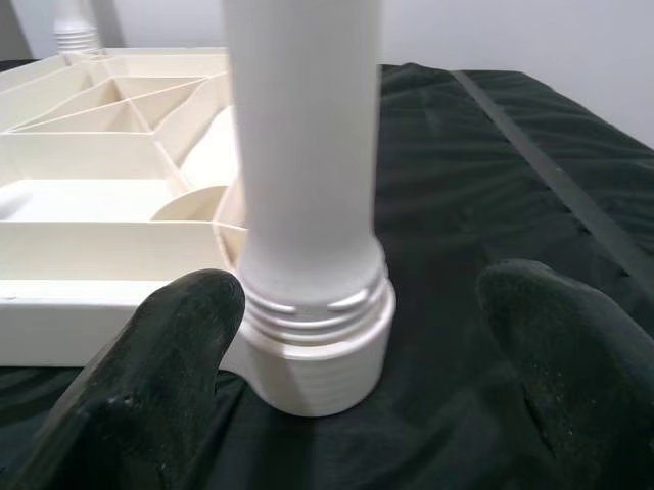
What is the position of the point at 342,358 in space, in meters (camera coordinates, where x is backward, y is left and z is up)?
(-0.131, -0.005, -0.038)

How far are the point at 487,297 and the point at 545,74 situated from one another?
0.487 m

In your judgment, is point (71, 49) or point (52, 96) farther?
point (71, 49)

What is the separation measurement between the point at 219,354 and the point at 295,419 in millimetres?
71

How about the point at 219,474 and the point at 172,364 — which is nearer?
the point at 172,364

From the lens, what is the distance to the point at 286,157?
0.100 metres

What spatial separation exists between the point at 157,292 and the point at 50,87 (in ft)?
1.228

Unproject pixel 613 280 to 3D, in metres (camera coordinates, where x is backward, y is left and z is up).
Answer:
(-0.205, -0.144, -0.021)

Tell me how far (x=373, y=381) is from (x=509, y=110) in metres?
0.361

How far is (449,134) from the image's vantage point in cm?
37.1

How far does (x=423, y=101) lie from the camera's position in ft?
1.454

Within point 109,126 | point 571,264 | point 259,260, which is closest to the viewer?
point 259,260

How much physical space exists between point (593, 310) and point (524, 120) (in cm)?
37.7

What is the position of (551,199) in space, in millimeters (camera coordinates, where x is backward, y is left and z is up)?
(-274, -150, 25)

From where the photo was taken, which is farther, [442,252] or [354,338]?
[442,252]

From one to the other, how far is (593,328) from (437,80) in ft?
1.601

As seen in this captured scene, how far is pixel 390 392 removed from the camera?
15.5 cm

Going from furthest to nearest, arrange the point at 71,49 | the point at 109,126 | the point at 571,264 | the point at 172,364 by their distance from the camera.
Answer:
the point at 71,49, the point at 109,126, the point at 571,264, the point at 172,364

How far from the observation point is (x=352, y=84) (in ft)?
0.308

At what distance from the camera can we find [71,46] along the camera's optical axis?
0.500m

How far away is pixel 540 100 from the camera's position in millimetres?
441

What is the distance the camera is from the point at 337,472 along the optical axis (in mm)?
131

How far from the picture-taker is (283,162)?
0.329 ft
